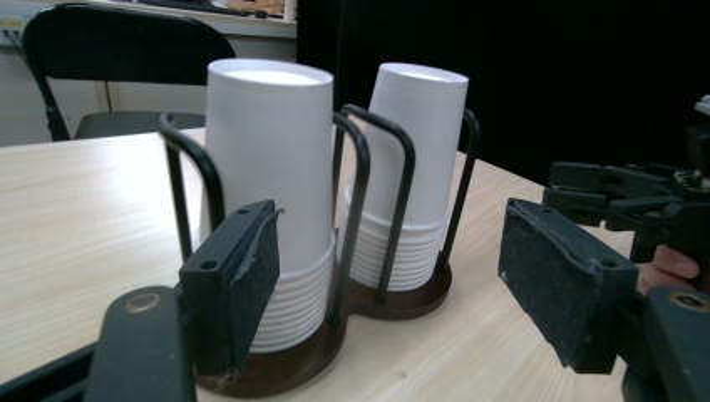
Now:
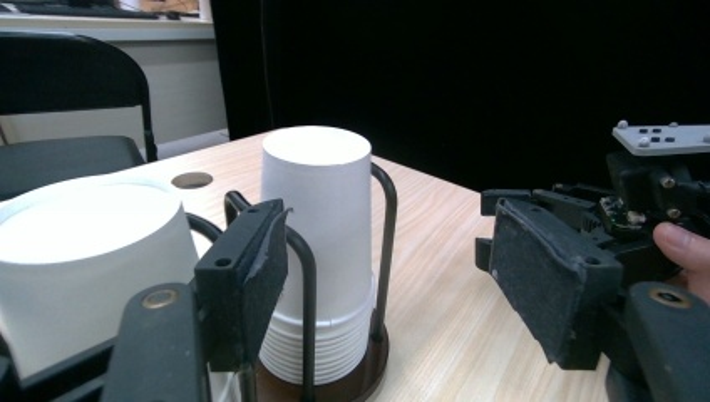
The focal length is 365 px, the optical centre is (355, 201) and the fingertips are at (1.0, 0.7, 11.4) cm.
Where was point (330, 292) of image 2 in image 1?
[419, 195]
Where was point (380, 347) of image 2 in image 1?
[444, 277]
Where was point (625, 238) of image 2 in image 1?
[694, 198]
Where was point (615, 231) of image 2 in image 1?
[685, 195]
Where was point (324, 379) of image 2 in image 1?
[396, 286]
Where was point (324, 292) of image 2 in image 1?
[413, 197]
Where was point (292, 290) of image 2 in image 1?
[387, 192]
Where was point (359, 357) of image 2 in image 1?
[426, 277]
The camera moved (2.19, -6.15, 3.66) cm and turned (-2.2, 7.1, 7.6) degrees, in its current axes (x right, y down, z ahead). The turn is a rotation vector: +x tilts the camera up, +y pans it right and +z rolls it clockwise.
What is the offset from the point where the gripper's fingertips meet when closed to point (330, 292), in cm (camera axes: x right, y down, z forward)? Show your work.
Match in image 1: (419, 195)
Lens distortion: small
Corrected for the turn = (419, 195) rotated by (2.2, -7.1, -7.6) degrees = (371, 176)
Parallax in y = 176 - 292 = -116 px
Pixels from centre = 176 - 201 = -25 px
Depth = (focal length × move down - pixels from centre × move ahead) / parallax = (365 × (-6.15) - (-25) × 3.66) / (-116) = (-2244.75 - (-91.5)) / (-116) = -2153.25 / (-116) = 18.6 cm
Right of the camera = (x - centre x) × depth / focal length = (330 - 355) × 18.6 / 365 = -1.3 cm
Down from the camera = (y - centre y) × depth / focal length = (292 - 201) × 18.6 / 365 = 4.6 cm
From the fingertips = (right, down, depth) - fingertips = (-1.3, 4.6, 18.6) - (1.0, 0.7, 11.4) = (-2.3, 3.9, 7.2) cm
Between the fingers? no
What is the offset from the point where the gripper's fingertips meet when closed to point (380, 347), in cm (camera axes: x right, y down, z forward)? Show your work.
Match in image 1: (444, 277)
Lens distortion: small
Corrected for the turn = (444, 277) rotated by (2.2, -7.1, -7.6) degrees = (405, 252)
Parallax in y = 252 - 347 = -95 px
Pixels from centre = 252 - 201 = 51 px
Depth = (focal length × move down - pixels from centre × move ahead) / parallax = (365 × (-6.15) - 51 × 3.66) / (-95) = (-2244.75 - 186.66) / (-95) = -2431.41 / (-95) = 25.6 cm
Right of the camera = (x - centre x) × depth / focal length = (380 - 355) × 25.6 / 365 = 1.8 cm
Down from the camera = (y - centre y) × depth / focal length = (347 - 201) × 25.6 / 365 = 10.2 cm
From the fingertips = (right, down, depth) - fingertips = (1.8, 10.2, 25.6) - (1.0, 0.7, 11.4) = (0.8, 9.5, 14.2) cm
Between the fingers? no
